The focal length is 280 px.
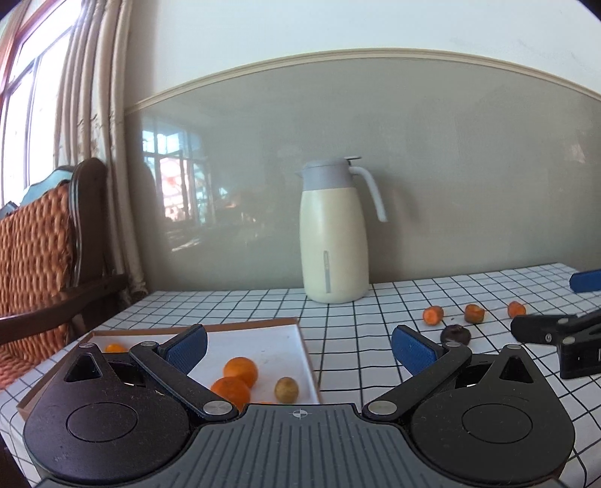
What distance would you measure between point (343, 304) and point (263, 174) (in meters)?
0.35

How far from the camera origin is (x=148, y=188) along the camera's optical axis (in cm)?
69.3

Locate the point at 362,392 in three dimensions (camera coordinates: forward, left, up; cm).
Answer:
(27.4, -6.7, -14.4)

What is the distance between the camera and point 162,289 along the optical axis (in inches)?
29.48

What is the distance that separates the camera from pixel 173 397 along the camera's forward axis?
65 mm

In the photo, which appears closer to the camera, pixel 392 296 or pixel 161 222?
pixel 392 296

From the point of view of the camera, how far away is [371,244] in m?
0.64

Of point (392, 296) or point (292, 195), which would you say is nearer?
point (392, 296)

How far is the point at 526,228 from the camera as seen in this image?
0.56 m

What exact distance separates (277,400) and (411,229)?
0.50 meters

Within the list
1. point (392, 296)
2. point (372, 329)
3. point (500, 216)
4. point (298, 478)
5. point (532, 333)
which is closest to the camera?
point (298, 478)

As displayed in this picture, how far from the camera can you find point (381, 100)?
1.852 feet

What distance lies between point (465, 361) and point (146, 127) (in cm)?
86.9

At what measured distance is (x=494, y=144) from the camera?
21.19 inches

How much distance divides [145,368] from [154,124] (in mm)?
798

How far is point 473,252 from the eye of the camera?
1.978ft

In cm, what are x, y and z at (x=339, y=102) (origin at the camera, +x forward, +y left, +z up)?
(58.1, -9.1, 36.6)

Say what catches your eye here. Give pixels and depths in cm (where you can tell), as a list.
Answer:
- small brownish fruit (286, 389): 26.0 cm
- shallow brown-rimmed white tray (263, 344): 37.7 cm
- dark wrinkled fruit (455, 334): 31.6 cm
- cream thermos jug (334, 233): 50.4 cm
- orange cushion (38, 255)
